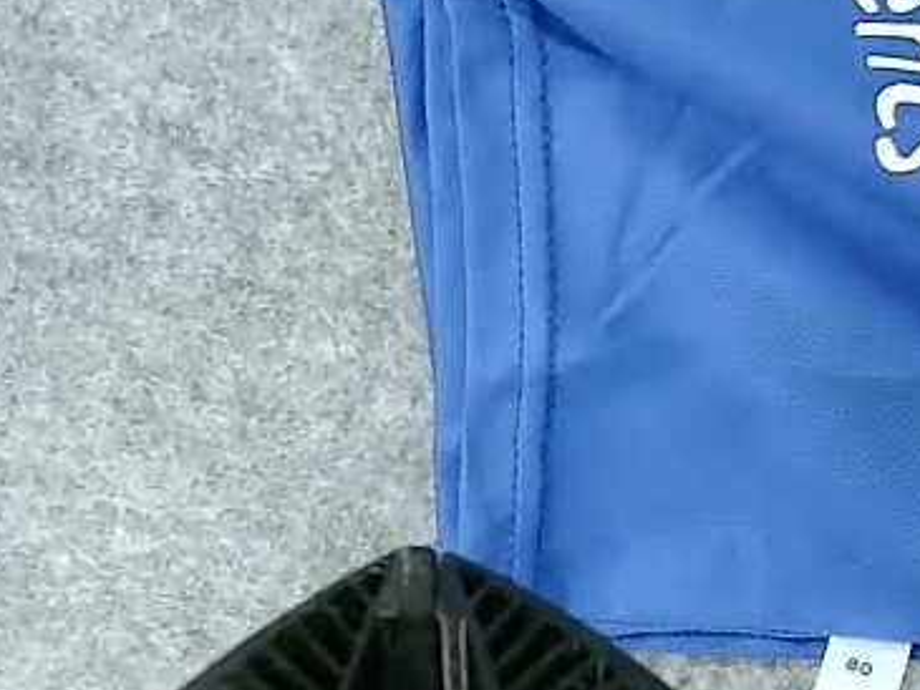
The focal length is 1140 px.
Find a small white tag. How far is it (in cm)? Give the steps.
Location: (858, 678)
Endpoints: (823, 663), (898, 686)
Apparent span = √((898 − 823)² + (686 − 663)²) = 78 px
Actual span ≈ 1.4 cm
Depth = focal length × actual span / apparent span = 1140 × 1.4 / 78 = 20.5 cm
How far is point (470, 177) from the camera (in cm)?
21.3
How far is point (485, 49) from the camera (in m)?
0.209
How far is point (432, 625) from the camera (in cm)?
12.0
